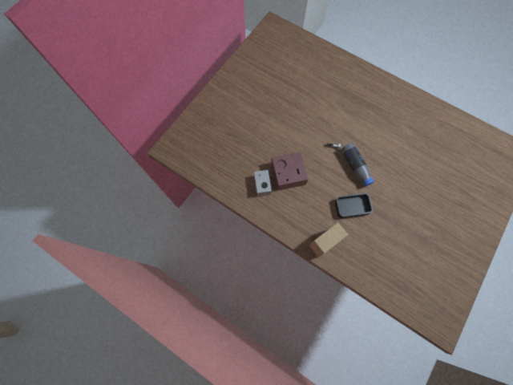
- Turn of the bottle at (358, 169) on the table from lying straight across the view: 66°
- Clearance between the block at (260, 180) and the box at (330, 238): 17.8 cm
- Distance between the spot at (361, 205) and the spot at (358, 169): 10.3 cm
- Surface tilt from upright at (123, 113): 0°
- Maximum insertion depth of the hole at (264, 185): 2.0 cm
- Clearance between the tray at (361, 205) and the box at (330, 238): 4.0 cm
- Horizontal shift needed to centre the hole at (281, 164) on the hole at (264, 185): 7.6 cm
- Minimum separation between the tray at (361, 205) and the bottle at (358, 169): 2.1 cm
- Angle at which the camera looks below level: 72°
